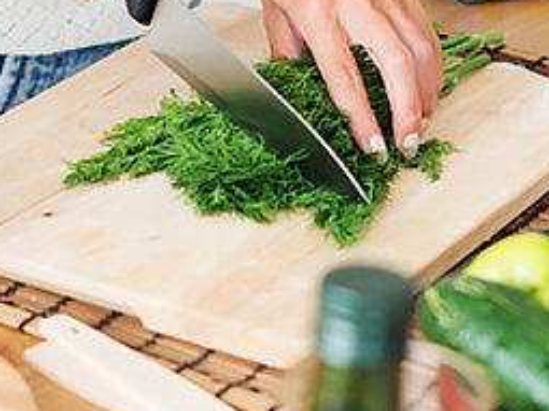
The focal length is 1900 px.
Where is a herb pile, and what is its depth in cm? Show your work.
Position in the image: (263, 173)
Endpoints: (65, 181), (487, 61)
Size in the image = √((487 − 65)² + (181 − 61)²) = 439 px
Physical size ≈ 27.2 cm
Distance = focal length × physical size / size in the image = 1900 × 27.2 / 439 = 117.7 cm
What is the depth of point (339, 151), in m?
1.175
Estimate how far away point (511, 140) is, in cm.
122.7
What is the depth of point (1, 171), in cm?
120.6
